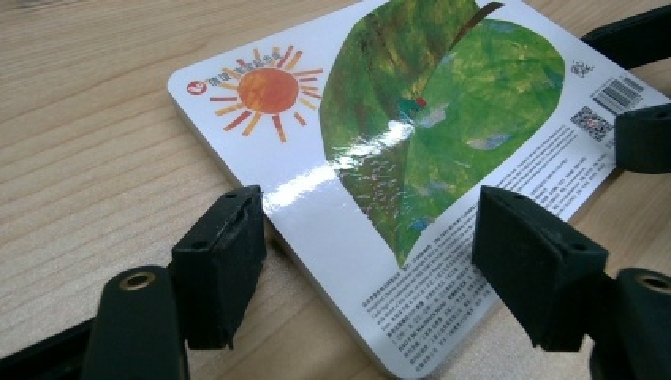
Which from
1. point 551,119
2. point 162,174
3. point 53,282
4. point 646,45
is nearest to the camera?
point 53,282

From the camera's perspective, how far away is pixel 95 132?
0.119 metres

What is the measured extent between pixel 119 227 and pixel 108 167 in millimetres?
23

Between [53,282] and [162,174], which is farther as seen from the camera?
[162,174]

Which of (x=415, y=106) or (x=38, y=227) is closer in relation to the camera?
(x=38, y=227)

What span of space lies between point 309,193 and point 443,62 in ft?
0.286

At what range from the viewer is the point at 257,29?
0.527 feet

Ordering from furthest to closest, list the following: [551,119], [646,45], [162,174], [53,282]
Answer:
[646,45]
[551,119]
[162,174]
[53,282]

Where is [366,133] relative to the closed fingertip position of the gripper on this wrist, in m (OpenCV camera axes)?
(0.001, -0.026, 0.008)

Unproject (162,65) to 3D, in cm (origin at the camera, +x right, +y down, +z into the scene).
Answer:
(-7.0, -5.1, 14.0)

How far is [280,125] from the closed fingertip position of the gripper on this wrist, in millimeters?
43

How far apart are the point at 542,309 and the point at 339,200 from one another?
2.21 inches

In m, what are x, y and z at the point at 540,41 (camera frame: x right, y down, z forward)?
(0.097, -0.069, 0.159)

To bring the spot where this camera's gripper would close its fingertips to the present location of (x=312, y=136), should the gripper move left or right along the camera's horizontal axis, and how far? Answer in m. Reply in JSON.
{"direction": "left", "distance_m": 0.018}

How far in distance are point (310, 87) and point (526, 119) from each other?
8.6 centimetres

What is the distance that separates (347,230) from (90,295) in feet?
0.241

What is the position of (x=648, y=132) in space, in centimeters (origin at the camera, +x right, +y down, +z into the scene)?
(10.4, -1.9, 11.3)

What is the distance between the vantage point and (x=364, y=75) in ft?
0.451

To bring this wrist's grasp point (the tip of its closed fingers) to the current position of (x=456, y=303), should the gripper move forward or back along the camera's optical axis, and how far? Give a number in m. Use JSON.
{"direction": "back", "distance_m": 0.021}

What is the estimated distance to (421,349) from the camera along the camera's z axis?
0.093 meters

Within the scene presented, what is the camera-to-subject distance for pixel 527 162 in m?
0.126

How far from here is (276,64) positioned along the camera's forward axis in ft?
0.445

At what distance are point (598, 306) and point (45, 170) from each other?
5.95 inches

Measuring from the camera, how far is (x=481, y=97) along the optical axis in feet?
0.454

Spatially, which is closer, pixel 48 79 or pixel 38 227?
pixel 38 227

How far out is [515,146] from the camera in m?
0.129

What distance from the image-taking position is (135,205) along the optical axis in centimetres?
10.8
